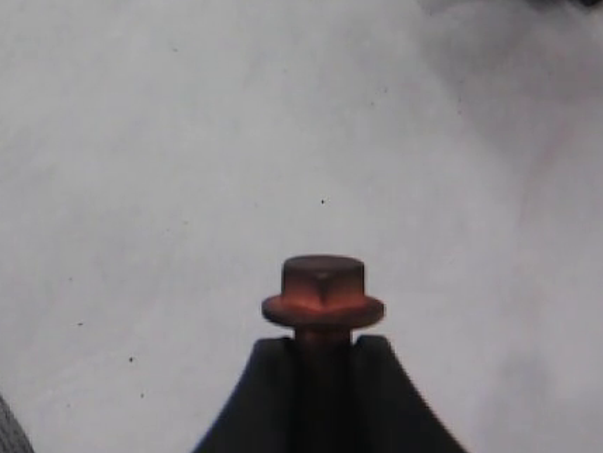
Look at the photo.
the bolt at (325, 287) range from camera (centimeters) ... 10.7
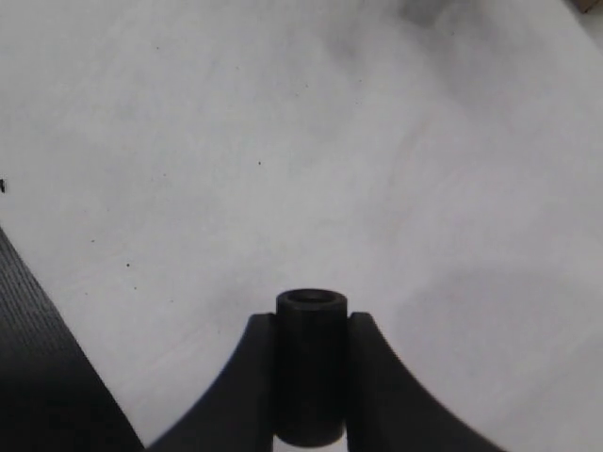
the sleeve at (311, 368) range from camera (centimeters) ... 10.5
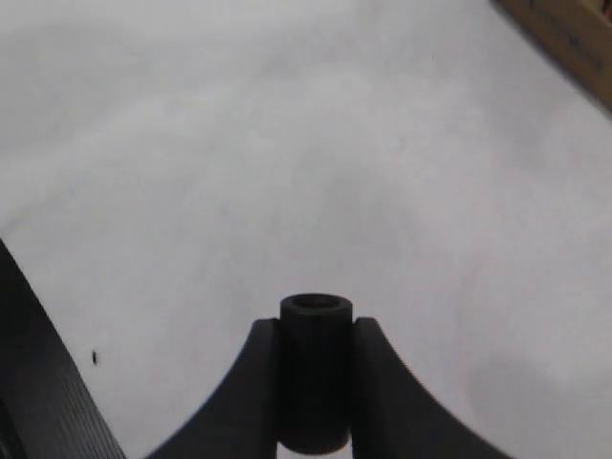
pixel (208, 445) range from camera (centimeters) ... 6.9
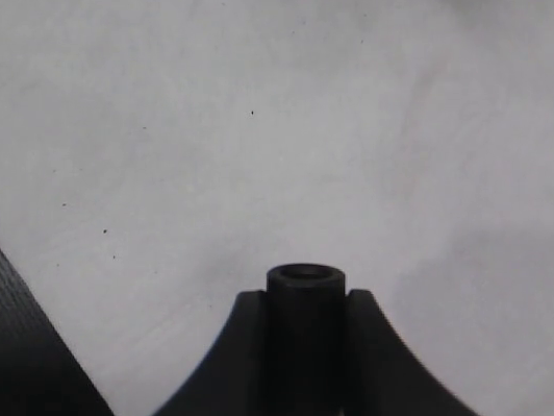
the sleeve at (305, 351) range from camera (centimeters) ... 10.7
